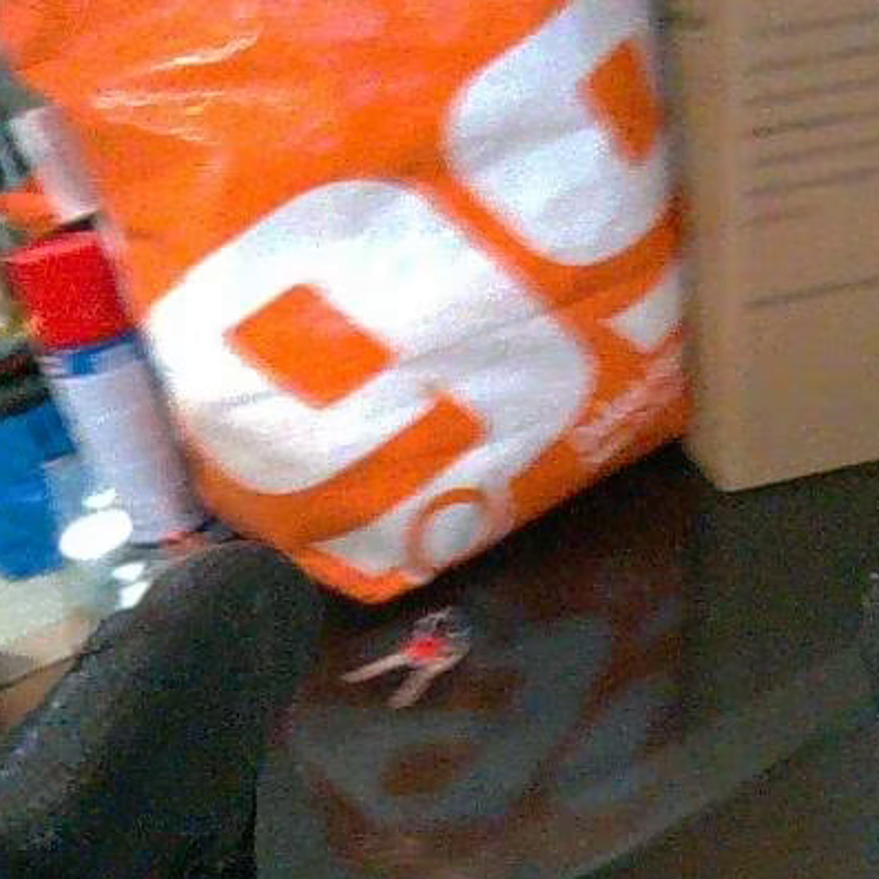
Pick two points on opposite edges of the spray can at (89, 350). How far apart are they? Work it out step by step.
Real span ≈ 19.7 cm
Opposite edges: (46, 238), (163, 539)
Span in the image = √((163 − 46)² + (539 − 238)²) = 323 px
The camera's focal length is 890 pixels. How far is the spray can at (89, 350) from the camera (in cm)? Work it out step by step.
Depth = focal length × real span / span in the image = 890 × 19.7 / 323 = 54.3 cm
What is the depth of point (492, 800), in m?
0.406
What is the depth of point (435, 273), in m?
0.439
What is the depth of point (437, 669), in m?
0.472
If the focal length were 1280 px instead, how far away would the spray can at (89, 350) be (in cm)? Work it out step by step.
Depth = focal length × real span / span in the image = 1280 × 19.7 / 323 = 78.1 cm
